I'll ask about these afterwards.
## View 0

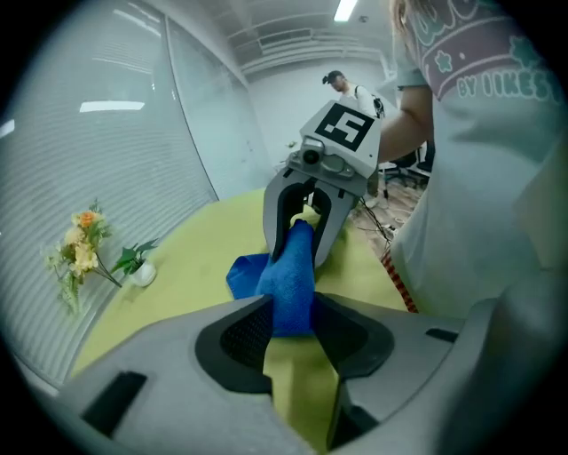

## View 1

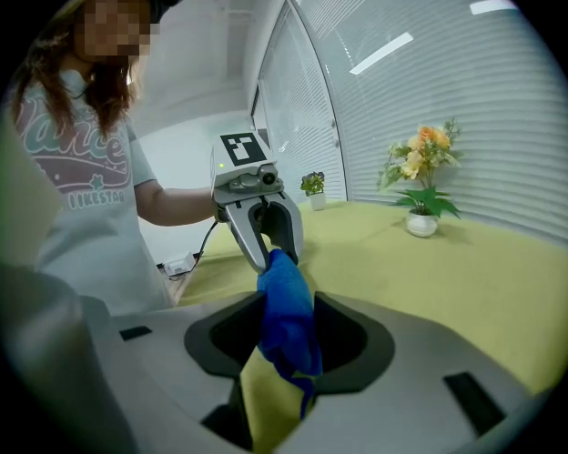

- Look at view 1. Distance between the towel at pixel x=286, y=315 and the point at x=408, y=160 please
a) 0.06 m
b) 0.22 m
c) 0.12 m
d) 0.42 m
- d)
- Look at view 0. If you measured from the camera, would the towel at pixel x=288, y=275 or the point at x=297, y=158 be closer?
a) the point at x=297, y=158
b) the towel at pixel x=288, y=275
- b)
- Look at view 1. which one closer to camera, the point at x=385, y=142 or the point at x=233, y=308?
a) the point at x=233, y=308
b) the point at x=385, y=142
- a)
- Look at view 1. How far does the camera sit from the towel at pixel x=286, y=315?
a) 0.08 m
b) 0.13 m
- a)
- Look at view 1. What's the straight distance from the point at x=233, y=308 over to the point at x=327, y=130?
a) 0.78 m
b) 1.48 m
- a)
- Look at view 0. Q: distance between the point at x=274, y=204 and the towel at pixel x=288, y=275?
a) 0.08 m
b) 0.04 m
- a)
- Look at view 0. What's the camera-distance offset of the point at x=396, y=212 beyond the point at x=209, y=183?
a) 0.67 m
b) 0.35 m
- a)
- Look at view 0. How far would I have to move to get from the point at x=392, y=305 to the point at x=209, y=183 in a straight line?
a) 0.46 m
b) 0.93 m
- b)
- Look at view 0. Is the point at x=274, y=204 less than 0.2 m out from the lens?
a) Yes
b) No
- a)
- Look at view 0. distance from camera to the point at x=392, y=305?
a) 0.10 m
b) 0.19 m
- a)
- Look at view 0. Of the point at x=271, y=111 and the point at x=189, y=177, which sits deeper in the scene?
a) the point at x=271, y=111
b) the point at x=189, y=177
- a)
